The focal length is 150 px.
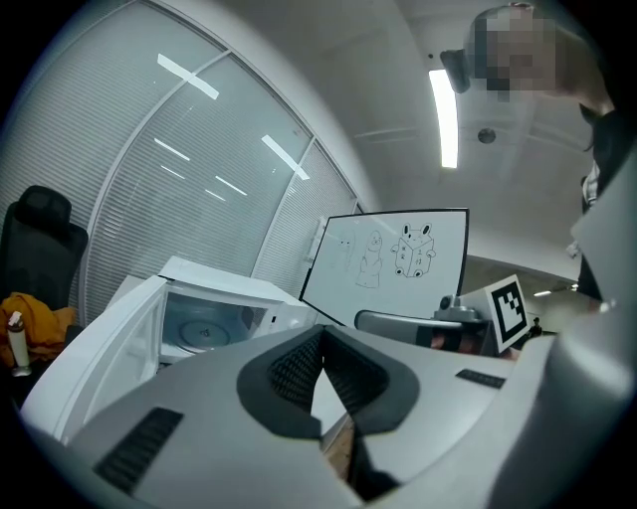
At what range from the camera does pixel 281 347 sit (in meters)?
0.073

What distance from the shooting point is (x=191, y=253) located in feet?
2.528

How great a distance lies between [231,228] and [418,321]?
3.647ft

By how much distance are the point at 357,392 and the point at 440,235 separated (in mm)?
972

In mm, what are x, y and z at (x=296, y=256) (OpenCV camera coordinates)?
(-235, 30, 1457)

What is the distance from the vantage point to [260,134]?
0.937 meters

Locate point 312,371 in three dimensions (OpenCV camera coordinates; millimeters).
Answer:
(-5, 80, 87)

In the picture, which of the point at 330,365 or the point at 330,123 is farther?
the point at 330,123

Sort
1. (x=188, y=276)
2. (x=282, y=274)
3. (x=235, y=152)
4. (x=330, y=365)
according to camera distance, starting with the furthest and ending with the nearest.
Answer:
(x=282, y=274) > (x=235, y=152) > (x=188, y=276) > (x=330, y=365)

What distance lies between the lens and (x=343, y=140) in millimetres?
1744

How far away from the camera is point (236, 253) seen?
1000 millimetres

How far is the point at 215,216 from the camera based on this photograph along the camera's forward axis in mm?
847

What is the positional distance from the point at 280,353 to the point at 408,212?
1129 mm

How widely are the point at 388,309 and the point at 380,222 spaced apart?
25.03 inches

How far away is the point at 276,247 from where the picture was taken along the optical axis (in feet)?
4.120

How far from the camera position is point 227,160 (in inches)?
32.18

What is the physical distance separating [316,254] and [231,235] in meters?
0.811

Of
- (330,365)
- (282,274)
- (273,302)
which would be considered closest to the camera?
(330,365)

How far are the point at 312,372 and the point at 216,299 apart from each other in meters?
0.354

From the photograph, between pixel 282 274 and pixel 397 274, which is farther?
pixel 282 274

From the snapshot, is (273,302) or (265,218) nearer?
(273,302)

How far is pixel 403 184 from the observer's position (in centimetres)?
265.4

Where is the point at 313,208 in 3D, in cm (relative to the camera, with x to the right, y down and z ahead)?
(-7.3, -47.6, 152.1)
